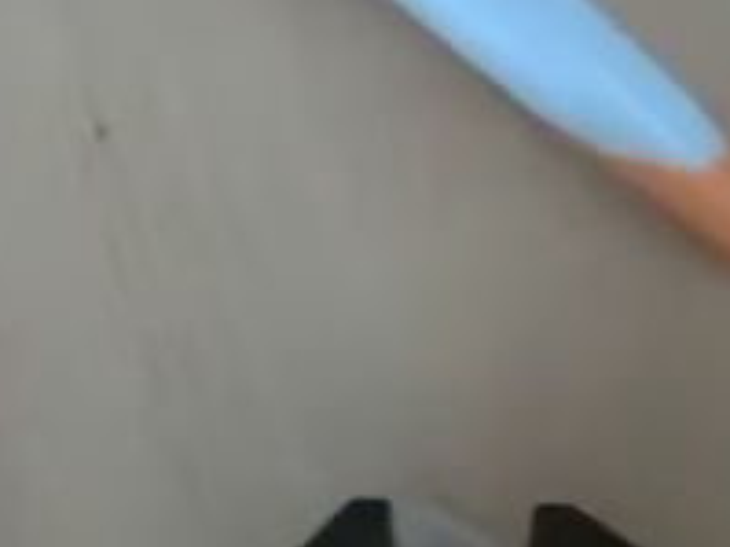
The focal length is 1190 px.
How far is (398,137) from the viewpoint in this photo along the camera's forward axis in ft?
0.387

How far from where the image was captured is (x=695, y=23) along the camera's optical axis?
11.2 cm

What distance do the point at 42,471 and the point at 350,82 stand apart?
0.052m

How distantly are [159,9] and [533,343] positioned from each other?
0.170 feet

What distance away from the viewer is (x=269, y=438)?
120 mm

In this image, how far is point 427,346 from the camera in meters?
0.116

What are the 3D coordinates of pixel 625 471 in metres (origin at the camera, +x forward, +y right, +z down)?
(0.111, 0.024, 0.019)

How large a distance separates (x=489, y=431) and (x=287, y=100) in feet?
0.127

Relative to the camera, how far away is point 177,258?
0.404 ft

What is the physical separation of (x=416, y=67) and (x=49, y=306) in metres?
0.046

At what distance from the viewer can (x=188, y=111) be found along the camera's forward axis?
4.86 inches

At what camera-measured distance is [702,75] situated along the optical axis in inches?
4.39

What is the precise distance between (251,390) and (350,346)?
1.1 centimetres

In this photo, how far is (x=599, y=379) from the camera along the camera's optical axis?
112 millimetres

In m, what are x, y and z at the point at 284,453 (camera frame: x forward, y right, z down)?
(0.119, -0.008, 0.018)

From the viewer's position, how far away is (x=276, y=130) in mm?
121

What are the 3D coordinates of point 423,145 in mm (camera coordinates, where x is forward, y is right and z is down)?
(117, 6, -12)

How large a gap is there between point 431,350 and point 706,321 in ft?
0.085
